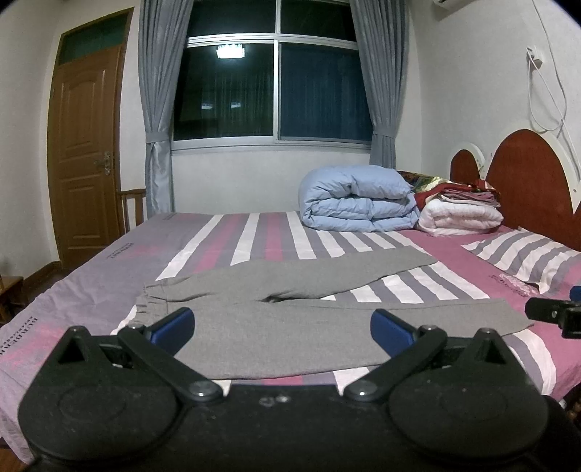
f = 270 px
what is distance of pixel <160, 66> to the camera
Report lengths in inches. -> 58.4in
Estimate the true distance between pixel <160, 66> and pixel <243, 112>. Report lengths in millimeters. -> 755mm
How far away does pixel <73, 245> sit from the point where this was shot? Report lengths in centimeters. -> 185.2cm
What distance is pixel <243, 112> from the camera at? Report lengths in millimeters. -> 1866mm
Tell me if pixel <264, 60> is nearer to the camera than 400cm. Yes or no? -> Yes
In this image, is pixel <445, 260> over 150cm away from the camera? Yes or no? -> No
